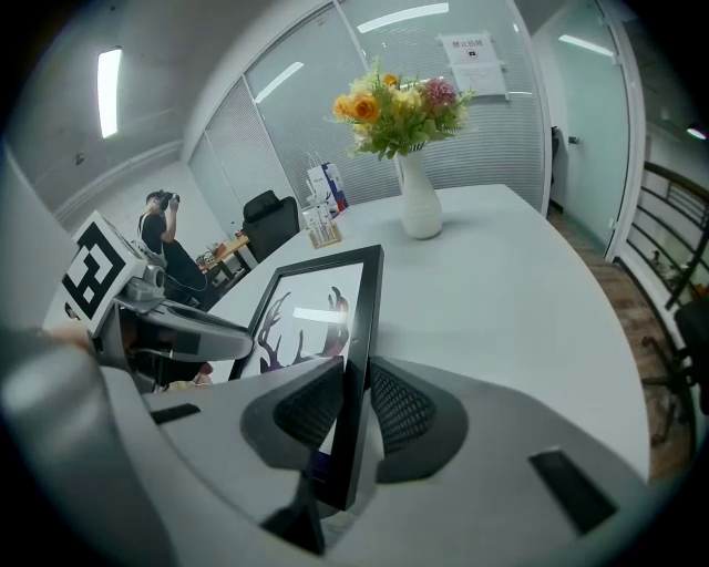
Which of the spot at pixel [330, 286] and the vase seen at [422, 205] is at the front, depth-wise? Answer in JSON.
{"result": "spot at pixel [330, 286]"}
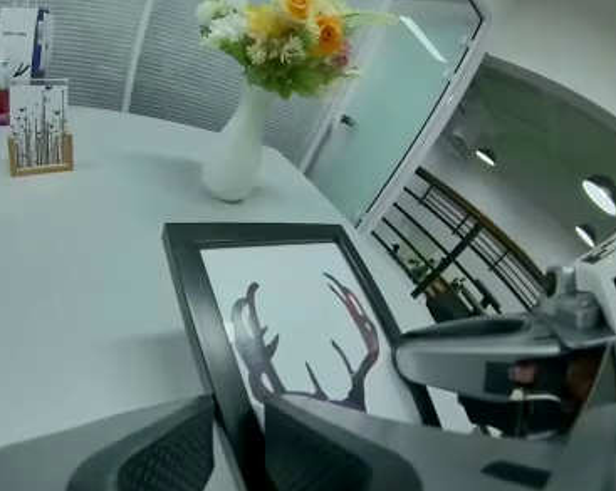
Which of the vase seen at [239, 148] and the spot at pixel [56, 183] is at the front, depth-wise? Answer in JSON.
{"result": "spot at pixel [56, 183]"}
